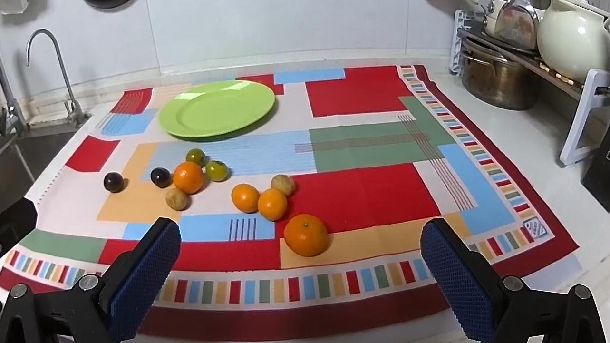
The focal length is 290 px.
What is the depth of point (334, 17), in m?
0.602
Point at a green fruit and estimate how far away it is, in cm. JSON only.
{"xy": [215, 169], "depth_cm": 35.7}
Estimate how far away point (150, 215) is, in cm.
31.4
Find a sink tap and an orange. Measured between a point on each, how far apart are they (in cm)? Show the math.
Sink tap: at (75, 115), depth ≈ 54.8 cm
Orange: at (305, 233), depth ≈ 25.6 cm
Offset in the image plane ≈ 55.8 cm
Depth offset = 54.8 − 25.6 = 29.2 cm
Distance = √(offset in the image plane² + depth offset²) = √(55.8² + 29.2²) = 63.0 cm
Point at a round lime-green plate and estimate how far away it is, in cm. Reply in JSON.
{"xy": [213, 109], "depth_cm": 53.8}
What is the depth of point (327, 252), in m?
0.269
